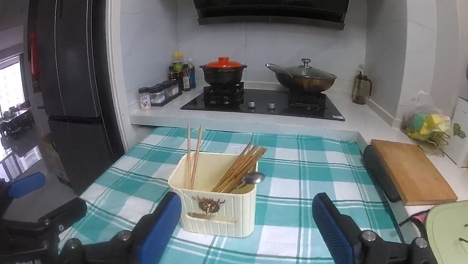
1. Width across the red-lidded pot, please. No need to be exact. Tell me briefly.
Around 20 centimeters, I'd say.
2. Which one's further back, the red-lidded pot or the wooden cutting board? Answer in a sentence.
The red-lidded pot is deeper.
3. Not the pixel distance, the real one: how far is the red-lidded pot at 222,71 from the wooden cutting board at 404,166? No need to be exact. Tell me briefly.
Straight line: 86 centimeters.
